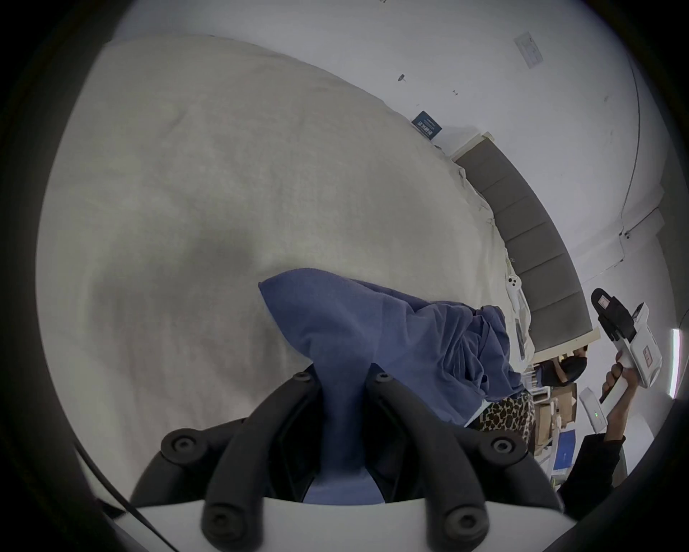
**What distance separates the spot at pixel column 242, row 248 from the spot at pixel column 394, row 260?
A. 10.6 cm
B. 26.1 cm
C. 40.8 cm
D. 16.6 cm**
D

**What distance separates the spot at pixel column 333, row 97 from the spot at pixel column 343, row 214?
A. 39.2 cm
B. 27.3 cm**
A

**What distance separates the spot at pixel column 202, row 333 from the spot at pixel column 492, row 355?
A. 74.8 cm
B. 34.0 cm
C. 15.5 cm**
B

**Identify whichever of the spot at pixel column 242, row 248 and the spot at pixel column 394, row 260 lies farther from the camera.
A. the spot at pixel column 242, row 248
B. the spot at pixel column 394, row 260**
B

